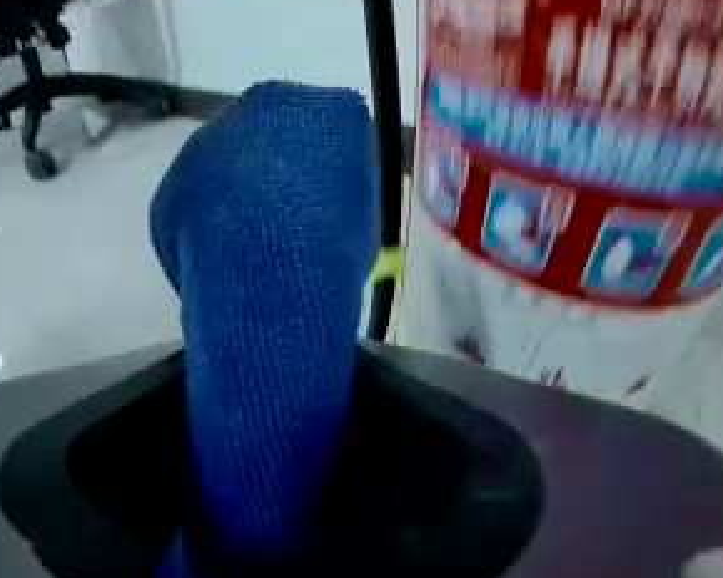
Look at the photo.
What's the camera's distance to the blue cloth at (x=263, y=275)? Report lengths in cm. Reply in plain English. Answer: The blue cloth at (x=263, y=275) sits about 7.1 cm away.
The point at (x=170, y=63) or the point at (x=145, y=369): which one is nearer the camera? Reply in plain English. Answer: Closer: the point at (x=145, y=369)
Determine whether the point at (x=297, y=332) is positioned at a distance of less than 5.3 cm from the camera. True or false? Answer: False
Is the point at (x=270, y=213) nearer the camera than the point at (x=108, y=205) is? True or false? Answer: True
From this vantage point, how far off is the point at (x=53, y=195)? Report lengths in cm. Reply in plain English. Answer: It's 49.7 cm away.
